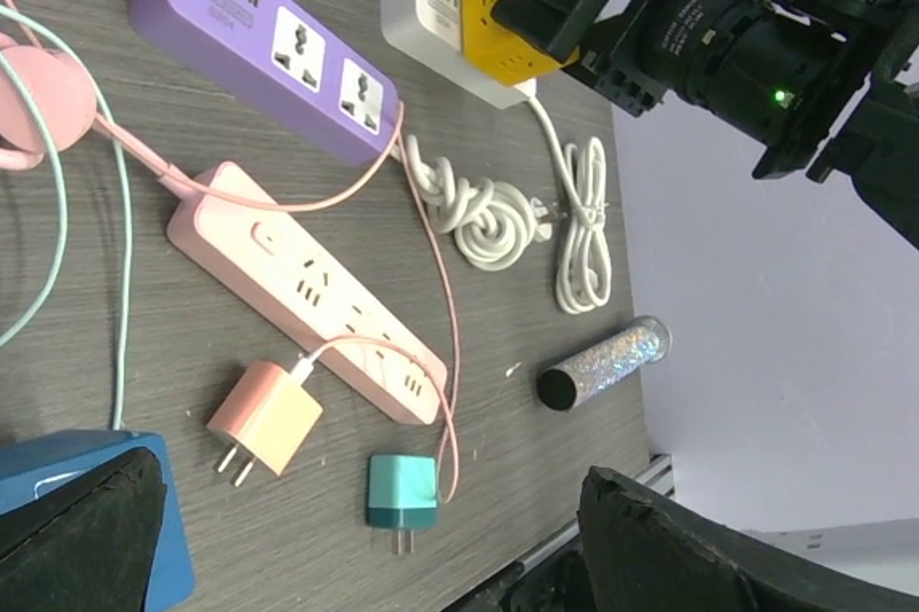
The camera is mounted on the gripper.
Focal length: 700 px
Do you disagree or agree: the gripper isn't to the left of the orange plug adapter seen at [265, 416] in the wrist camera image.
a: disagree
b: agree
b: agree
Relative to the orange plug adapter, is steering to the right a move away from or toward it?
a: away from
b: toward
a: away from
